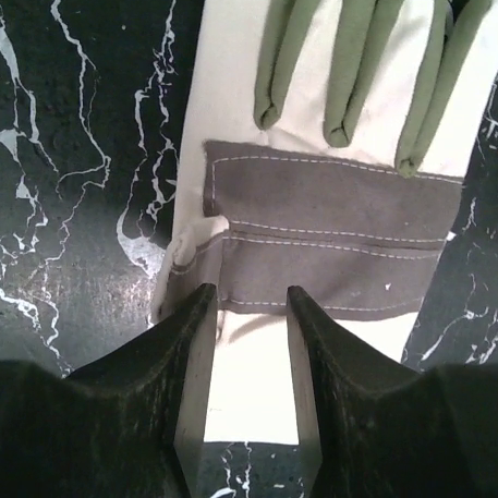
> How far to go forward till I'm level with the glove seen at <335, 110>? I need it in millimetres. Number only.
74
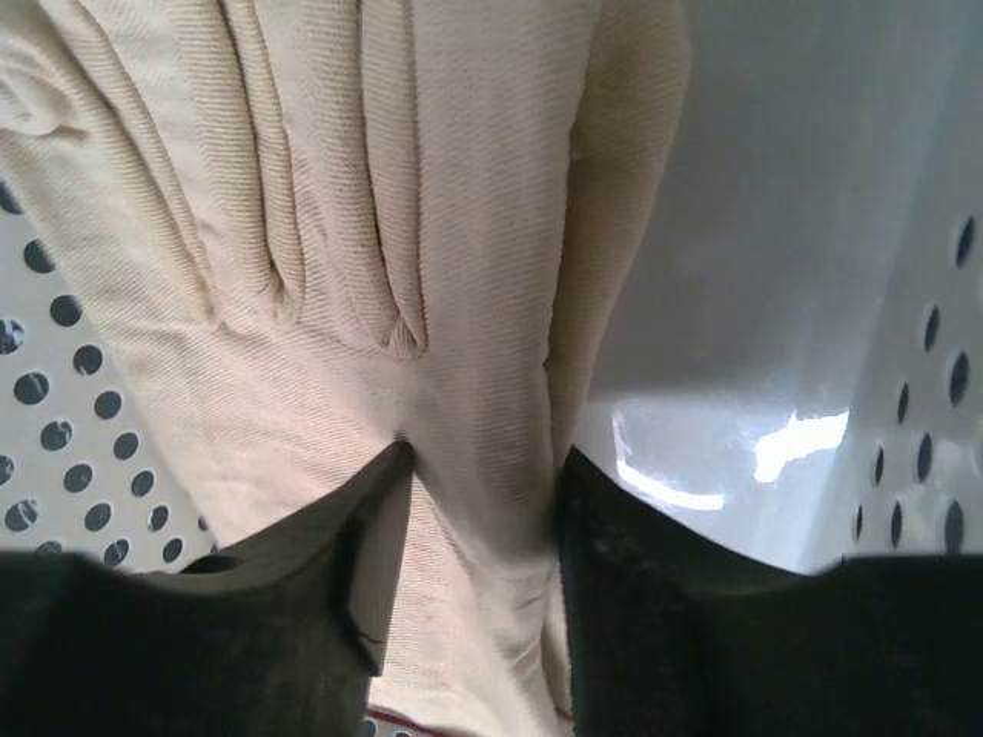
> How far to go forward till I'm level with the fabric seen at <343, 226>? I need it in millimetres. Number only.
7
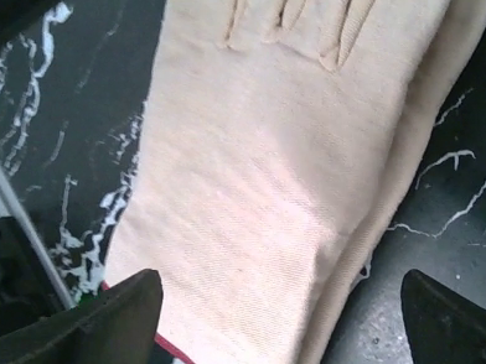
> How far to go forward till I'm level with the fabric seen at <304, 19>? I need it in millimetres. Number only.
98
